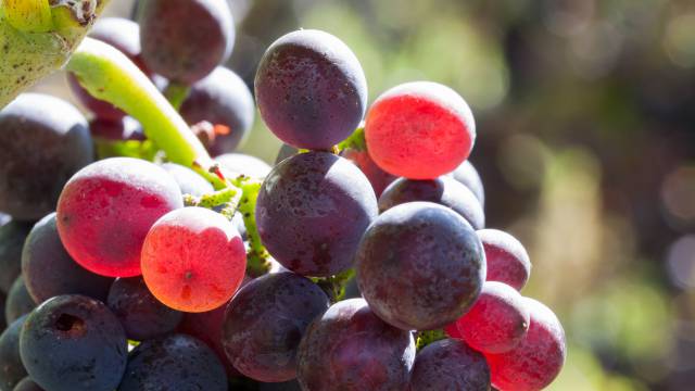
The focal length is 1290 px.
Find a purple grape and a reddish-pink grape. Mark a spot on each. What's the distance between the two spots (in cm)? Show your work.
Purple grape: at (420, 266), depth ≈ 14.9 cm
Reddish-pink grape: at (114, 213), depth ≈ 16.4 cm
Difference across the image ≈ 3.8 cm
Depth difference = 16.4 − 14.9 = 1.5 cm
Distance = √(difference across the image² + depth difference²) = √(3.8² + 1.5²) = 4.1 cm
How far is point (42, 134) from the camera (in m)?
0.188
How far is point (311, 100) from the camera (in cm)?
16.4
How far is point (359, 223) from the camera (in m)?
0.162
